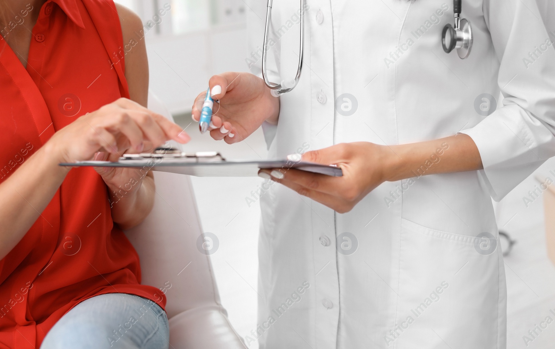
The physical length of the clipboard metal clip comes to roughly 10.8 centimetres.
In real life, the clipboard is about 28.8 centimetres long.
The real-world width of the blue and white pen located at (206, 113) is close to 1.3 centimetres.
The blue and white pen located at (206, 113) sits 86.5 centimetres from the camera.
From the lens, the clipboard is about 69.6 centimetres away.
